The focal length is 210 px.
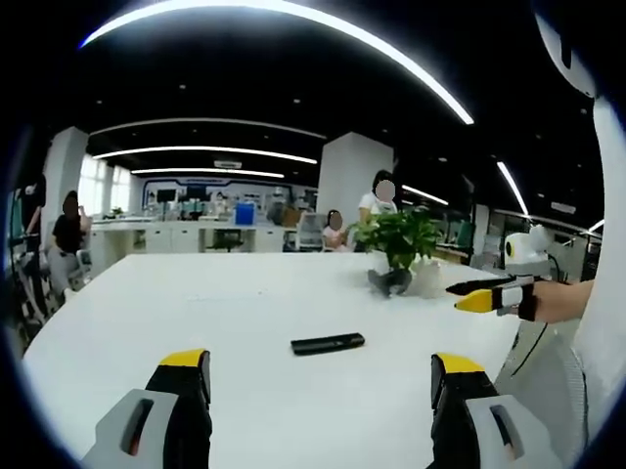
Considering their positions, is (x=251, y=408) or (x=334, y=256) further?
(x=334, y=256)

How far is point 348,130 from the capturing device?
9.354ft

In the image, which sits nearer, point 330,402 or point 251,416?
point 251,416

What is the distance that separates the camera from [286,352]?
352 mm

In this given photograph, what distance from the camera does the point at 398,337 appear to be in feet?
1.40

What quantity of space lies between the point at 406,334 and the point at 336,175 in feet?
9.13

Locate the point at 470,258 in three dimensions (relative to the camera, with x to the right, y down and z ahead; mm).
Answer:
(1344, 79, 1539)

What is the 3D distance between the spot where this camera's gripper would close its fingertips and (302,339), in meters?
0.31

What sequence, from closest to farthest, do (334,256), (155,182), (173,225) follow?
(334,256) < (173,225) < (155,182)

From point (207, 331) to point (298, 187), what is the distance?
438.3 centimetres

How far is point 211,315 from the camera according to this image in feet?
1.41

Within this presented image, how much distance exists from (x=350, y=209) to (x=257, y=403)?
2.68 metres

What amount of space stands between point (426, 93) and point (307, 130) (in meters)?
2.01

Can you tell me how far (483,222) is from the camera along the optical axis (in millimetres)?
4022

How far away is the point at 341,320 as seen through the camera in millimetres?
495

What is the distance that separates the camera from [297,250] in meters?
2.61

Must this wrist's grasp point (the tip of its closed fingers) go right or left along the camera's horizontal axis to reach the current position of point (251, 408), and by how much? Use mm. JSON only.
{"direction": "left", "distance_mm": 95}

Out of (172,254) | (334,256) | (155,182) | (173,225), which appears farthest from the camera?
(155,182)

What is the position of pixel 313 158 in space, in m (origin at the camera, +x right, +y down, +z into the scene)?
(-0.209, -1.931, 4.095)

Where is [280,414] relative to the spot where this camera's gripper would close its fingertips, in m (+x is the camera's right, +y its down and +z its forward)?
(-0.055, 0.170, 0.083)

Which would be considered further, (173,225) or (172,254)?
(173,225)

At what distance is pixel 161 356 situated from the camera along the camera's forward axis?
0.812ft

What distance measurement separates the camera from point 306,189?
14.637ft

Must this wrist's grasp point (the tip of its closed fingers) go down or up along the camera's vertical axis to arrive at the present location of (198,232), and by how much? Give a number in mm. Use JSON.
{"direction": "up", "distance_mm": 251}

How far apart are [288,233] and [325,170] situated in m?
1.28

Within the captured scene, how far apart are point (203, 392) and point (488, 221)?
225.88 inches

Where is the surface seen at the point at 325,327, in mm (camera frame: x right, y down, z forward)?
(4, 180, 455)
